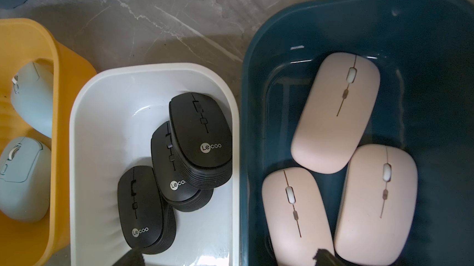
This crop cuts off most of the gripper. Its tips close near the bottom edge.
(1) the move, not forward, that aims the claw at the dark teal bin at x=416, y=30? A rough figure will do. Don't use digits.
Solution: Fifteen centimetres to the right / ten centimetres up.
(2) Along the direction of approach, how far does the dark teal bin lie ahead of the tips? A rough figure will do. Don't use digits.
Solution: Eleven centimetres.
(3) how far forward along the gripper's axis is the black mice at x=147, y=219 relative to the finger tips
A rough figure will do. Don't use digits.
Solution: Nine centimetres.
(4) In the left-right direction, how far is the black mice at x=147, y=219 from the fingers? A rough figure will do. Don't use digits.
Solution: Eight centimetres to the left.
